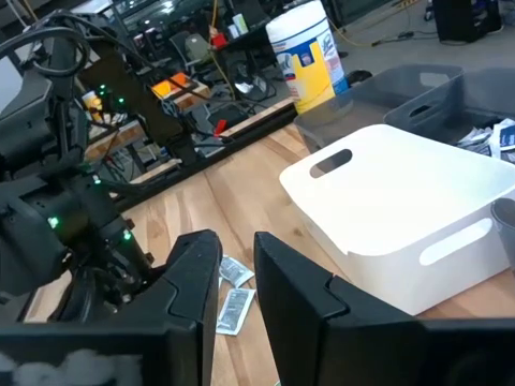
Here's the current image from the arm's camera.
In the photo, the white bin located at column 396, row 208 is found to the right of the gripper.
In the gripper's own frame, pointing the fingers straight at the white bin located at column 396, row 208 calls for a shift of 20 centimeters to the right and 10 centimeters down.
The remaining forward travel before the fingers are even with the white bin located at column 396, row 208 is 26 centimeters.
